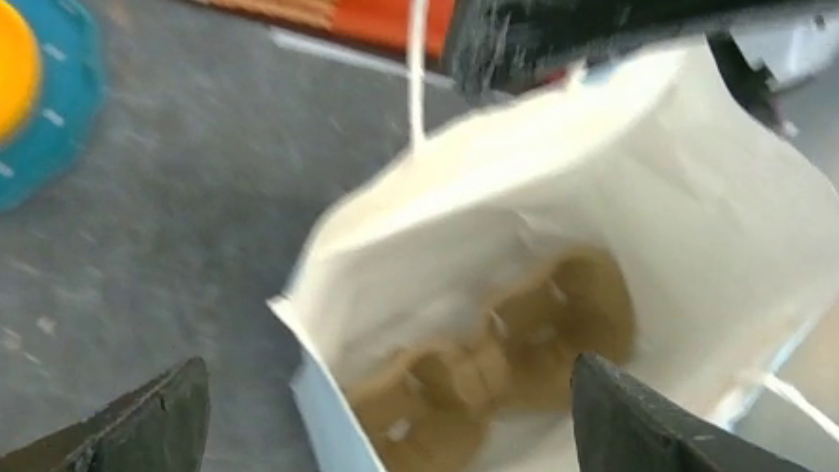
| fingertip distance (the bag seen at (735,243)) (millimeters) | 266 |
